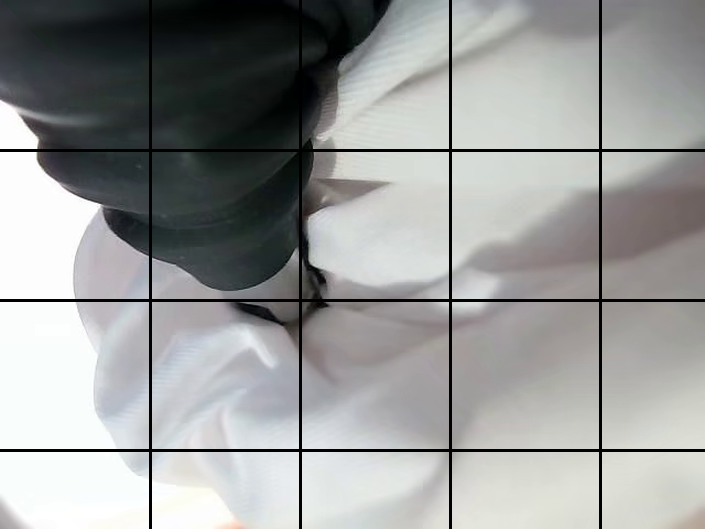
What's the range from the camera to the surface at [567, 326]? About 7.0 cm
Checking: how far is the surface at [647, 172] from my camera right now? About 6.5 cm
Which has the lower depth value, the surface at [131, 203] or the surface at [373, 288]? The surface at [131, 203]
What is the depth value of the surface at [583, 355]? About 6.9 cm
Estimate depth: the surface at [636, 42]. About 5.7 cm
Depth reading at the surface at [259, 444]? About 7.2 cm
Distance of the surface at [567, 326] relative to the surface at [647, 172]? About 3.2 cm
